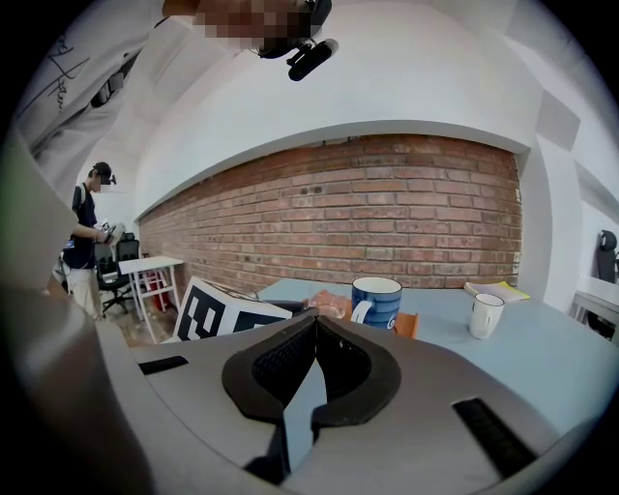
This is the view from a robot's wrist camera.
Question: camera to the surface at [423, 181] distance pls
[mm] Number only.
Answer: 495

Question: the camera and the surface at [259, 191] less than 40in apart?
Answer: yes

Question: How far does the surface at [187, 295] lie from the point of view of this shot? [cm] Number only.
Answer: 10

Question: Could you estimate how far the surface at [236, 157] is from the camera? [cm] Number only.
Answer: 66

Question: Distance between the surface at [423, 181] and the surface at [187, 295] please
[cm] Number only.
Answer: 76

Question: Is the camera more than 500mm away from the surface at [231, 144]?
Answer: yes

